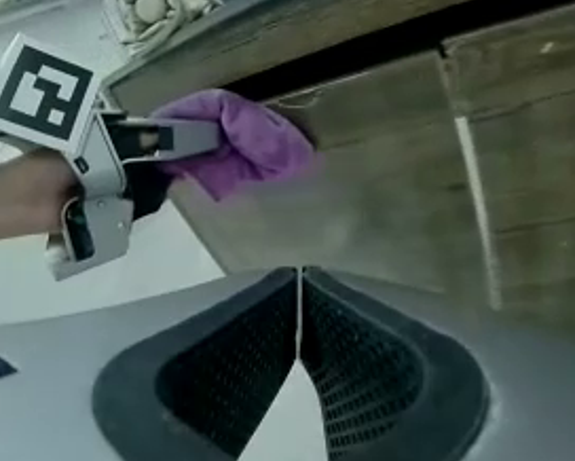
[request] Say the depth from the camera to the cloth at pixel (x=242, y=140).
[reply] Approximately 281 millimetres.
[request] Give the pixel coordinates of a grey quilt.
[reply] I can't spot any grey quilt.
